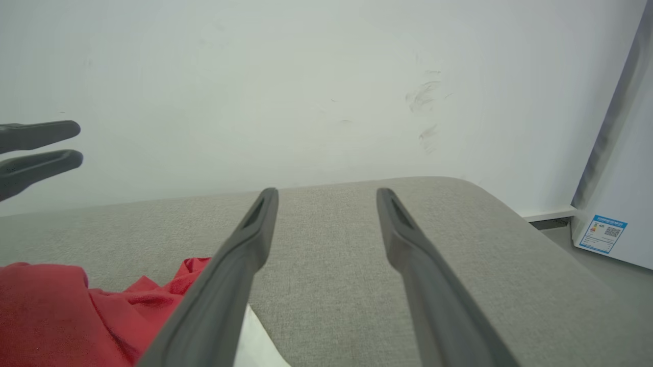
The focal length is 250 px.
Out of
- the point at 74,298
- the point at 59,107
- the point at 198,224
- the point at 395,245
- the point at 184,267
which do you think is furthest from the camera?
the point at 59,107

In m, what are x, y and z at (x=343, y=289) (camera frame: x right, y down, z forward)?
(0.017, 0.109, 0.248)

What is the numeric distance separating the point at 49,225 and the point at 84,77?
0.34 m

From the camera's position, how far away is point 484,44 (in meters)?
0.56

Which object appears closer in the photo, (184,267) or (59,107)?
(184,267)

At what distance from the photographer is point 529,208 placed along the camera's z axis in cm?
78.2

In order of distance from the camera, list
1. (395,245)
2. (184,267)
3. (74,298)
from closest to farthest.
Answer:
(395,245)
(74,298)
(184,267)

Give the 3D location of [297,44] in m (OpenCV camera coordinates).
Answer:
(-0.062, -0.294, 0.530)

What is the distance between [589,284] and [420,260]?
312 mm

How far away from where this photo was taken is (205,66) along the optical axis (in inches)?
21.02

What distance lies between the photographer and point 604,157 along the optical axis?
0.68 metres

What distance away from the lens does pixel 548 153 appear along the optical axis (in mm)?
702

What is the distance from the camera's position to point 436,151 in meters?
0.67

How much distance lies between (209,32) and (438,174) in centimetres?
65.5

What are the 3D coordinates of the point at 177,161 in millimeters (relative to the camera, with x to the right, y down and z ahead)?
(-373, -49, 619)

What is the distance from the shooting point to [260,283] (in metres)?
0.26

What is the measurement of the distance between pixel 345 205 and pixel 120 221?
1.188 feet

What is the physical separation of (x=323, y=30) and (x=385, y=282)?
50.6 cm

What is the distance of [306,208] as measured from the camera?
0.38 metres

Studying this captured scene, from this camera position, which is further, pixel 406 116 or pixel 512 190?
pixel 512 190

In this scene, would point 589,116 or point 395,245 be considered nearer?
point 395,245

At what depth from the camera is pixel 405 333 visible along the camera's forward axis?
0.21 meters

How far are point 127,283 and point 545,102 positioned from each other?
36.80 inches
